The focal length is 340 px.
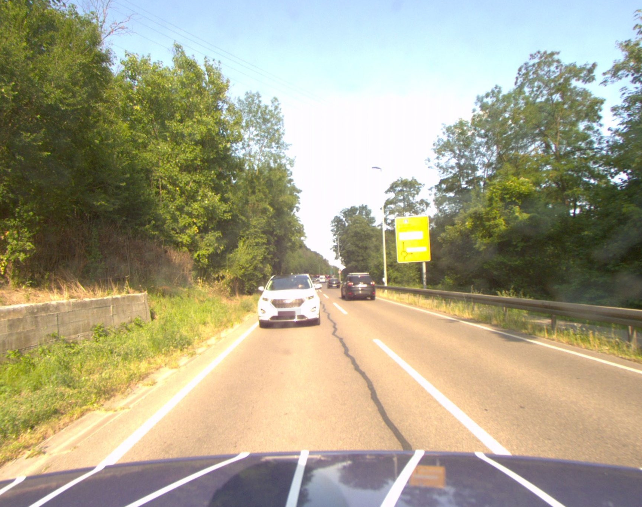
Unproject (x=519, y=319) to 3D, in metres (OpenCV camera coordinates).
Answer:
(5.92, 2.00, 10.36)

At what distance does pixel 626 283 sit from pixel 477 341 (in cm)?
565

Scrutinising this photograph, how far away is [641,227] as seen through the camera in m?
10.8

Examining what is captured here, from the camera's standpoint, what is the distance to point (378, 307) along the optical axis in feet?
55.4

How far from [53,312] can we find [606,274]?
16.0m

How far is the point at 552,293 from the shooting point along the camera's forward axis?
55.4 ft

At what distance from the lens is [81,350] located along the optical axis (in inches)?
259

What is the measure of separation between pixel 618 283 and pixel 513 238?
6053mm

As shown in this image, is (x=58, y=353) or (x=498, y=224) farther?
(x=498, y=224)

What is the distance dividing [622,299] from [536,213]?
20.8 ft

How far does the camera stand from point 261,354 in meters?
7.34

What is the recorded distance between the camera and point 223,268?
21.9m

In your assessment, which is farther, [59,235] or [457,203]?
[457,203]

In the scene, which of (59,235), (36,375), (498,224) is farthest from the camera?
(498,224)

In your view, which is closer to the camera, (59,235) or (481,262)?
(59,235)

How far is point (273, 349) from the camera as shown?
7.74 m

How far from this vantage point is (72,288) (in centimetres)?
900

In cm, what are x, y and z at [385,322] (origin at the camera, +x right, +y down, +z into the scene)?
(220, 242, 1166)

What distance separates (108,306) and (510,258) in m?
16.4

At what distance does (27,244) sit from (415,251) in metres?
22.8

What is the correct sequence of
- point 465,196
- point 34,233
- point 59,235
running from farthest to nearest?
point 465,196, point 59,235, point 34,233

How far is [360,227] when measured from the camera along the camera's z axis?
69.7 m

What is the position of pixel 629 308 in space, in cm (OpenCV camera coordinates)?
(927, 170, 1062)
